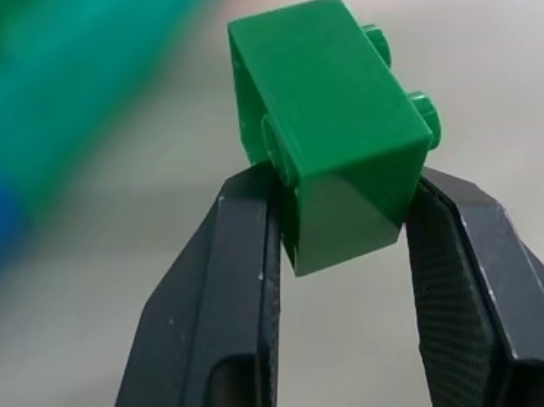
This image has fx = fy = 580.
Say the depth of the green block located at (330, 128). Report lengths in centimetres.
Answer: 8.1 centimetres
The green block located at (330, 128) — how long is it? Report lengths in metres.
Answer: 0.044 metres
